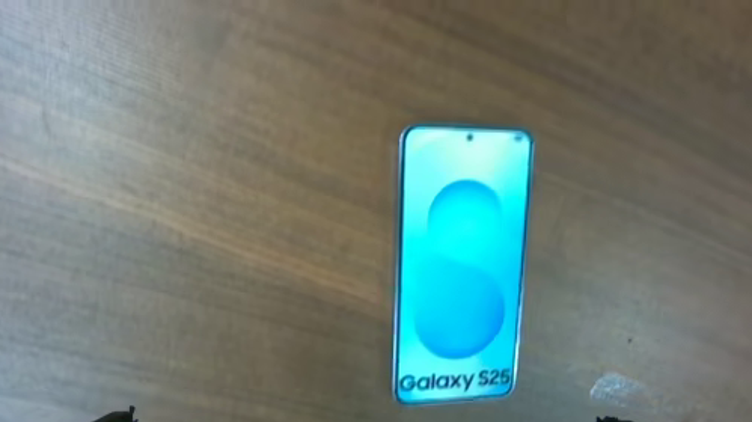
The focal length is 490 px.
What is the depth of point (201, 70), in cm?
21.7
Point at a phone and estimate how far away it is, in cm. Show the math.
Position in the image: (464, 163)
Edges: (458, 400), (466, 127)
Size in pixels = √((466 - 458)² + (400 - 127)²) = 273 px
Actual size ≈ 14.4 cm
Depth = focal length · actual size / size in pixels = 490 · 14.4 / 273 = 25.8 cm
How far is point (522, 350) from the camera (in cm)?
28.1
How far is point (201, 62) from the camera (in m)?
0.22
